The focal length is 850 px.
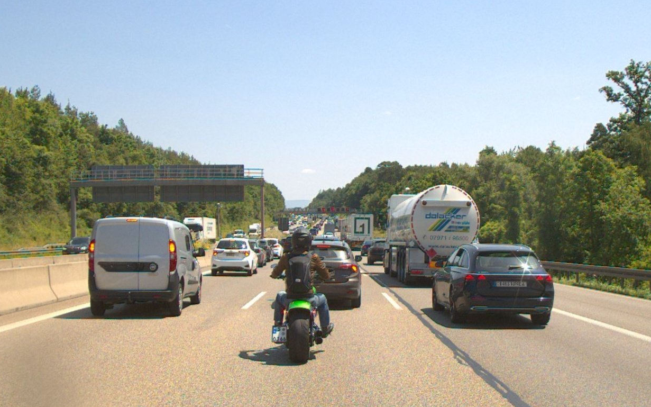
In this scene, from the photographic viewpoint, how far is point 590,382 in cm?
939

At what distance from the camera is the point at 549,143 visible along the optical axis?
3054 inches

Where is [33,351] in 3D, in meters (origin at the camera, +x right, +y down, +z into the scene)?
(-4.00, 1.93, 11.74)

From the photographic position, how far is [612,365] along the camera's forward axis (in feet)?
35.0

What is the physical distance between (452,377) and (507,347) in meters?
2.93

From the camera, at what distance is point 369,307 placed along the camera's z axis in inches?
786

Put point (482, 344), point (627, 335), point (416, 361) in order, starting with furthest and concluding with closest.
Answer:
point (627, 335)
point (482, 344)
point (416, 361)

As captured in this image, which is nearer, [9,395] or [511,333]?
[9,395]

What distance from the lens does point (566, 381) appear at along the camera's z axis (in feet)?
30.8

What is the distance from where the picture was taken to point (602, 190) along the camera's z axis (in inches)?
2627

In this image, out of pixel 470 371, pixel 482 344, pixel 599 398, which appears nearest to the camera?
pixel 599 398

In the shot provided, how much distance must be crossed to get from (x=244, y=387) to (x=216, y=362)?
1.89 m

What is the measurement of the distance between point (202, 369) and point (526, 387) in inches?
149

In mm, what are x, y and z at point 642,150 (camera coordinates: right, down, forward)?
(27936, -4496, 74641)

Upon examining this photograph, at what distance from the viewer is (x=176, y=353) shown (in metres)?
11.5

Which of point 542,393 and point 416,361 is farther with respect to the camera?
point 416,361

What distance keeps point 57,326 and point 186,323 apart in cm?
224

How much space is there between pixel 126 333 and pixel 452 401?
734cm

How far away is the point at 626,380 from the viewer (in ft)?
31.1

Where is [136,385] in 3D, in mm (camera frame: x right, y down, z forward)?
(-2025, 1853, 9148)

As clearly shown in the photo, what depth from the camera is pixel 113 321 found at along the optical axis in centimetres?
1591

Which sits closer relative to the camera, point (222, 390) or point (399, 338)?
point (222, 390)

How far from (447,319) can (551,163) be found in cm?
5532
